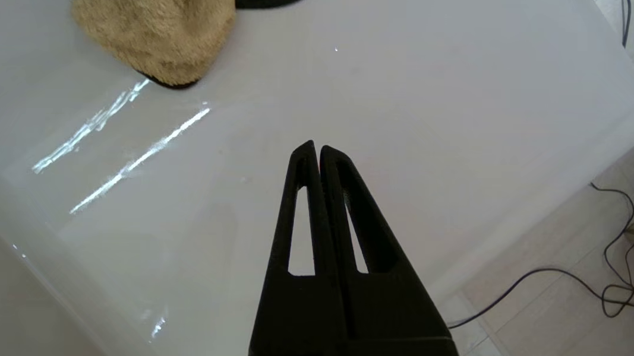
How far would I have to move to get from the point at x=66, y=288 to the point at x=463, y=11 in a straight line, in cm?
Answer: 29.9 centimeters
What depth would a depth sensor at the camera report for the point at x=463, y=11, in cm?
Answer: 24.2 centimeters
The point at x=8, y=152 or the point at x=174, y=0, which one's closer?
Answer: the point at x=174, y=0
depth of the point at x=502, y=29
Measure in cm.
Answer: 24.7 centimeters
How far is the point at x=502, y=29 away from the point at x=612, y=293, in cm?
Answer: 145.8 centimeters
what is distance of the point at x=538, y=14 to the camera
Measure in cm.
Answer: 25.0 centimeters
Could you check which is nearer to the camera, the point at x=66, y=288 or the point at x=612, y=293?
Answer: the point at x=66, y=288
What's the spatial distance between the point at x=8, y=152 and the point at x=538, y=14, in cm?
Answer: 33.6 centimeters
